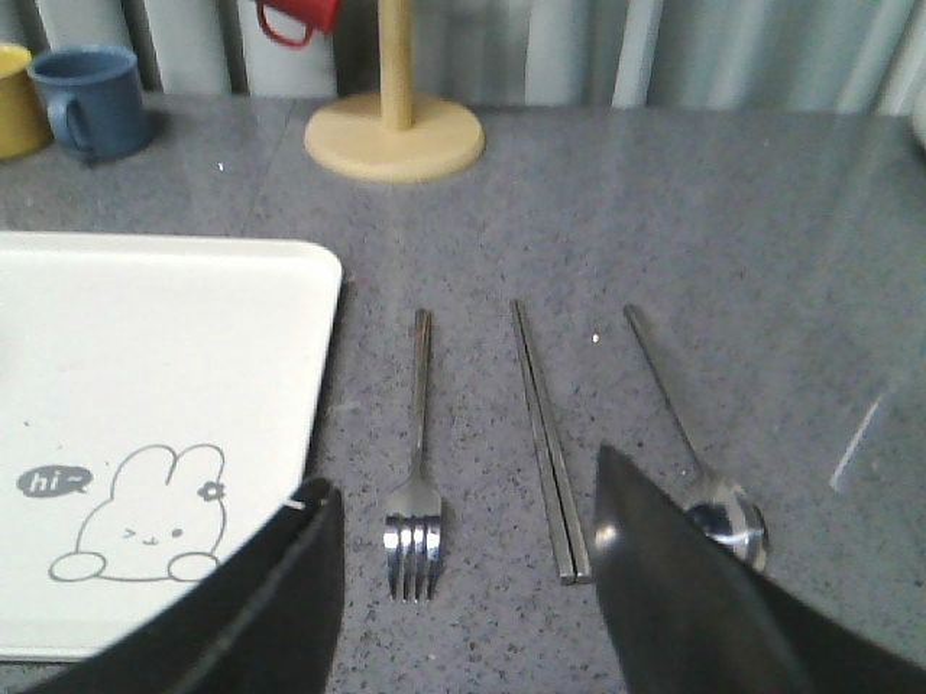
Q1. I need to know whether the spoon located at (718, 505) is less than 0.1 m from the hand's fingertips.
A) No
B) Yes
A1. A) No

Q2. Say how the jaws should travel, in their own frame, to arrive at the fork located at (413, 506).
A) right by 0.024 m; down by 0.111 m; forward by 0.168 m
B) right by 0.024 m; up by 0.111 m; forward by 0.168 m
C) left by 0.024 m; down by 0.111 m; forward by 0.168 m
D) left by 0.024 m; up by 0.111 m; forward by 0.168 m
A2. C) left by 0.024 m; down by 0.111 m; forward by 0.168 m

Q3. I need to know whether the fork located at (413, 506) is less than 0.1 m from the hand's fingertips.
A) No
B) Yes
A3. A) No

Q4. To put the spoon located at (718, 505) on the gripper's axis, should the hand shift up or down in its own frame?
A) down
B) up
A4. A) down

